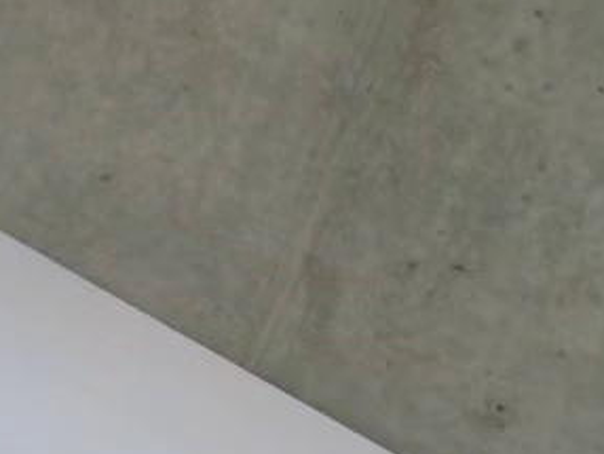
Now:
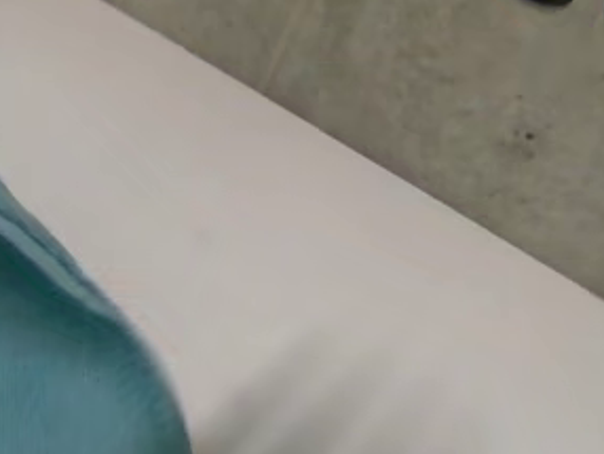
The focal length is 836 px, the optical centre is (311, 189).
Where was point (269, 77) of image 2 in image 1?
[258, 356]
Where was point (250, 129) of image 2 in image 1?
[248, 418]
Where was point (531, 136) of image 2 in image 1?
[501, 407]
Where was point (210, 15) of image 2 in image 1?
[201, 301]
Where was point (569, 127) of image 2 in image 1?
[534, 399]
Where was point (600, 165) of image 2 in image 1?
[566, 433]
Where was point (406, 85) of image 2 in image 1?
[385, 363]
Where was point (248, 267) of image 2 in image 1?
out of view
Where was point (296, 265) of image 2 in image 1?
out of view
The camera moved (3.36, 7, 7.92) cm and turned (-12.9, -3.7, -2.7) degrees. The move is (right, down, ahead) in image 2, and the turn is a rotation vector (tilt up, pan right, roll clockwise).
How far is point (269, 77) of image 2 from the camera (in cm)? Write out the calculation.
Same point in image 1: (258, 356)
Lens distortion: small
With the camera's turn undone = (258, 356) rotated by (12.9, 3.7, 2.7) degrees = (310, 164)
Disparity in y = 164 - 77 = 87 px
Pixels from centre = 164 - 189 = -25 px
Depth = (focal length * move down - pixels from centre * move ahead) / disparity = (836 * 7 - (-25) * 7.92) / 87 = (5852 - (-198)) / 87 = 6050 / 87 = 69.5 cm
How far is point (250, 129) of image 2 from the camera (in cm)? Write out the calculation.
Same point in image 1: (248, 418)
Lens distortion: small
With the camera's turn undone = (248, 418) rotated by (12.9, 3.7, 2.7) degrees = (298, 222)
Disparity in y = 222 - 129 = 93 px
Pixels from centre = 222 - 189 = 33 px
Depth = (focal length * move down - pixels from centre * move ahead) / disparity = (836 * 7 - 33 * 7.92) / 93 = (5852 - 261.36) / 93 = 5590.64 / 93 = 60.1 cm
